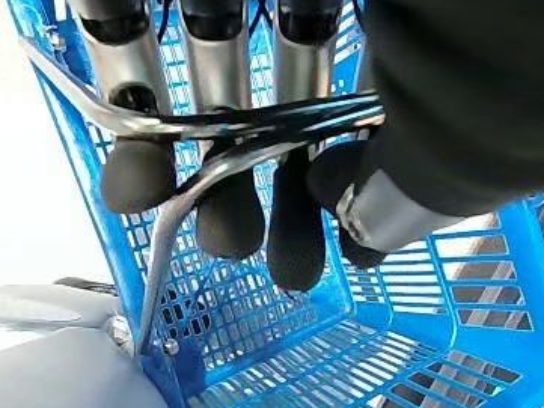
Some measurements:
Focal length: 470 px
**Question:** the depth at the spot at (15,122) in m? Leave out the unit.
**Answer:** 0.788

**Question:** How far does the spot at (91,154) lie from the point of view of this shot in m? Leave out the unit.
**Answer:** 0.218

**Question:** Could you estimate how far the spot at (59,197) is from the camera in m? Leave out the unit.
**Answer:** 0.816

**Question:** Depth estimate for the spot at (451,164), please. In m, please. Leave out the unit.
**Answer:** 0.076

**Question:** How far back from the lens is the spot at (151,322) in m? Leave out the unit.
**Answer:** 0.198

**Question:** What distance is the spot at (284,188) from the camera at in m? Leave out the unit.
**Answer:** 0.137

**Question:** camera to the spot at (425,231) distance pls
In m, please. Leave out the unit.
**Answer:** 0.100

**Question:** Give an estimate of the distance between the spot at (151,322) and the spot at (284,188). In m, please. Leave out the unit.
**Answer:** 0.100

